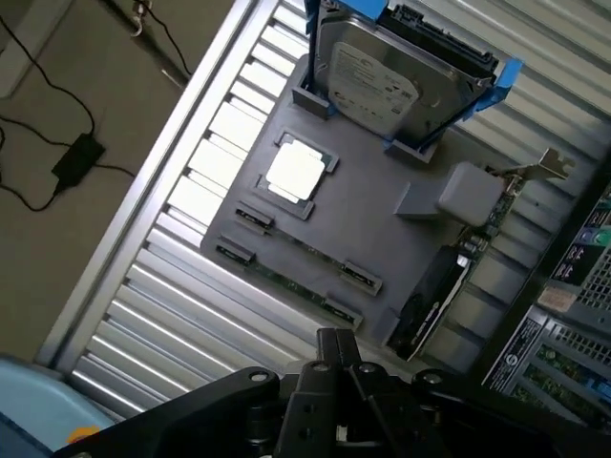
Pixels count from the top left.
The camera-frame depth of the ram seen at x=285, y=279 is 34.6 centimetres.
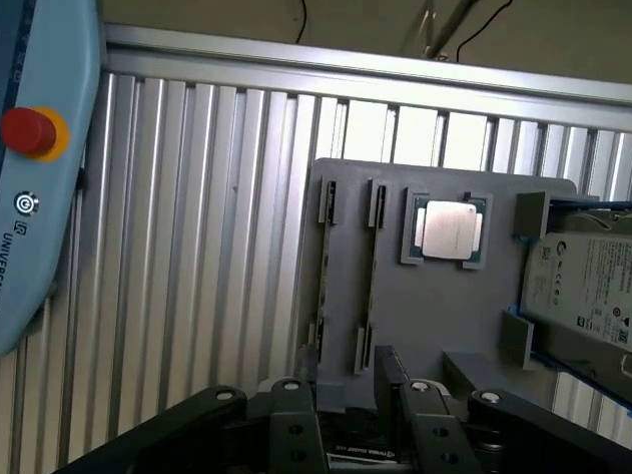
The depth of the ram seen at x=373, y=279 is 29.5 centimetres.
